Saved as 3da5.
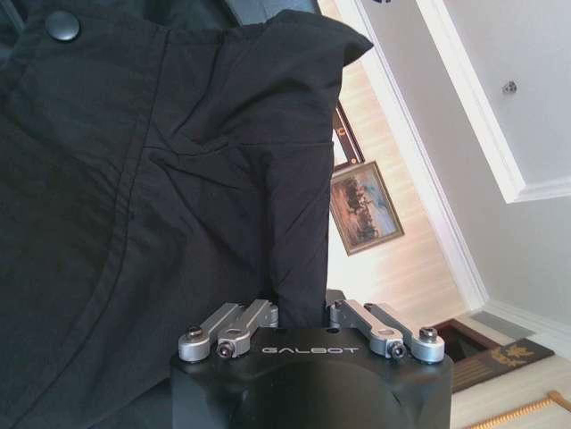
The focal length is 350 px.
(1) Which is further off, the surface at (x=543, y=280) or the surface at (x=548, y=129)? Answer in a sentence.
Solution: Depth comparison of the surface at (x=543, y=280) and the surface at (x=548, y=129): the farther is the surface at (x=543, y=280).
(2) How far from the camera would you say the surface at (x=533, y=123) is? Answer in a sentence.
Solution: The photo places the surface at (x=533, y=123) at a depth of 7.2 feet.
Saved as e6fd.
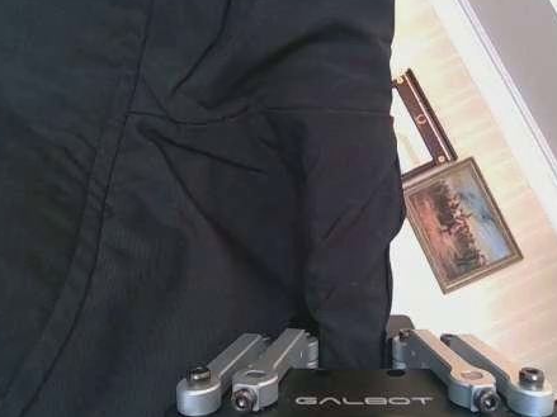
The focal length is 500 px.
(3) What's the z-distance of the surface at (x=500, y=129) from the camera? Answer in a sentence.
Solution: From where the picture was taken, the surface at (x=500, y=129) is about 11.5 feet away.
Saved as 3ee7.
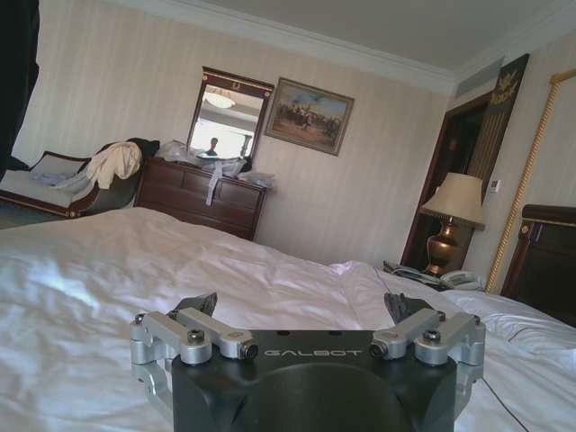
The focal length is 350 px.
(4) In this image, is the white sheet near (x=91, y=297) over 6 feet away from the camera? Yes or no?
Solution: no
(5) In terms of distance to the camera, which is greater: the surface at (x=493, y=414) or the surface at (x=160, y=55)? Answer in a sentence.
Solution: Given the surface at (x=493, y=414) and the surface at (x=160, y=55), the farther one from the lens is the surface at (x=160, y=55).
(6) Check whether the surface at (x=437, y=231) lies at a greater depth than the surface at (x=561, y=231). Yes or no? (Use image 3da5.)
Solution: yes
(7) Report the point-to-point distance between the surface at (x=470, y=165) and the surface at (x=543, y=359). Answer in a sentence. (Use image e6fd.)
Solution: Measured in 3D, the distance from the surface at (x=470, y=165) to the surface at (x=543, y=359) is 4.8 feet.
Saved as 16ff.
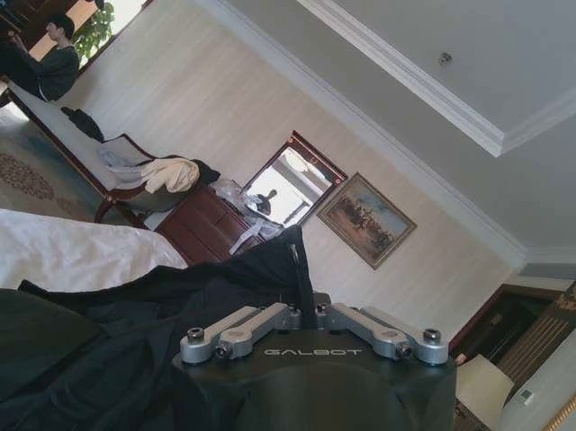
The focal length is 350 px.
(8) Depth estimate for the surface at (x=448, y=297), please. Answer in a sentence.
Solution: The distance between the lens and the surface at (x=448, y=297) is 11.3 feet.
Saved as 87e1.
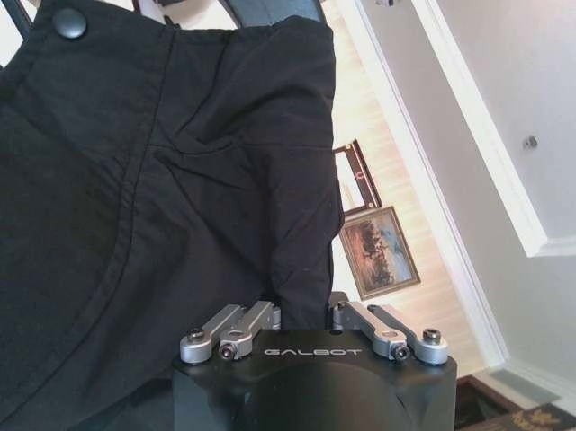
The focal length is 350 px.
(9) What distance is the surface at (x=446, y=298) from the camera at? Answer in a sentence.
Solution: The range from the camera to the surface at (x=446, y=298) is 11.4 feet.
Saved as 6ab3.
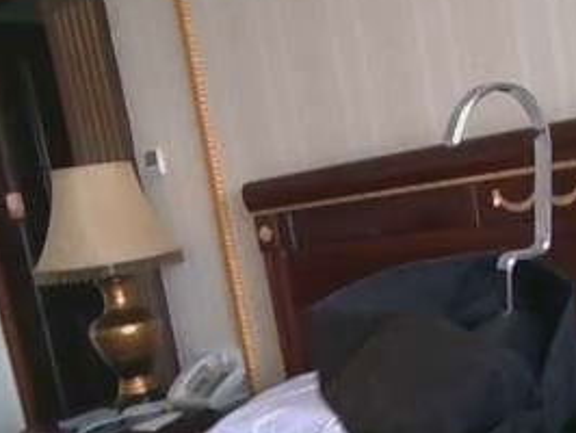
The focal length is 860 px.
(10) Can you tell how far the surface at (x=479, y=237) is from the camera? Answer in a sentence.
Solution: The camera sees the surface at (x=479, y=237) at a depth of 6.4 feet.
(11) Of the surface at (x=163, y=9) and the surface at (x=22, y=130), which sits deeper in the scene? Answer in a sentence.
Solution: For the surface at (x=163, y=9) versus the surface at (x=22, y=130), the deeper object is the surface at (x=22, y=130).
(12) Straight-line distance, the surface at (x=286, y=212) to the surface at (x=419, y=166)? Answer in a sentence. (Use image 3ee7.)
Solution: The surface at (x=286, y=212) and the surface at (x=419, y=166) are 4.9 feet apart.
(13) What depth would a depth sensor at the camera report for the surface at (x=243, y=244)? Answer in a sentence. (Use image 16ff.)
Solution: Seen from the camera, the surface at (x=243, y=244) lies at a depth of 10.4 feet.
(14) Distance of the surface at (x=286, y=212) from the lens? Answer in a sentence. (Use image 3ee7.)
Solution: Measured from the camera, the surface at (x=286, y=212) is 12.5 feet away.
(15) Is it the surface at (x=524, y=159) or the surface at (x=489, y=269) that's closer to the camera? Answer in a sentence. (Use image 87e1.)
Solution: Between the surface at (x=524, y=159) and the surface at (x=489, y=269), the lens is nearest to the surface at (x=524, y=159).
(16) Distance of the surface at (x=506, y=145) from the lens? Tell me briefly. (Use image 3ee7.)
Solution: The depth at the surface at (x=506, y=145) is 8.0 feet.
